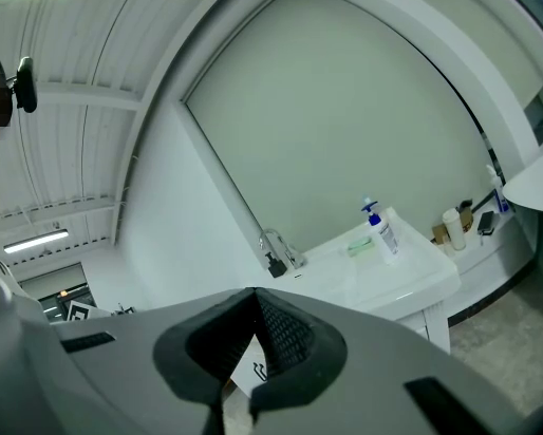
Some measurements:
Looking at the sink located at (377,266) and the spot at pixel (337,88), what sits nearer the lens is the sink located at (377,266).
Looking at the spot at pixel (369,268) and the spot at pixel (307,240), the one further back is the spot at pixel (307,240).
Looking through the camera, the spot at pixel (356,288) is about 38.2 cm away.
